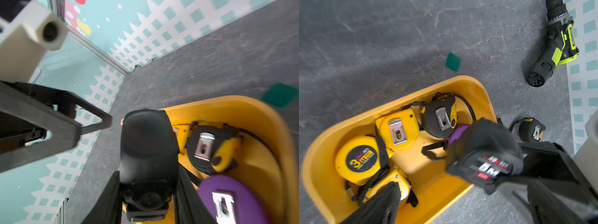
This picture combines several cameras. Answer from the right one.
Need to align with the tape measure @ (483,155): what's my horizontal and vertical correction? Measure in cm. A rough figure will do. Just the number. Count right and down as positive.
(+2, +0)
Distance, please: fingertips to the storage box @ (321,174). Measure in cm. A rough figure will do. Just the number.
17
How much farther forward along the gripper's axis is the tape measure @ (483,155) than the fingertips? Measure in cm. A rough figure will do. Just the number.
3
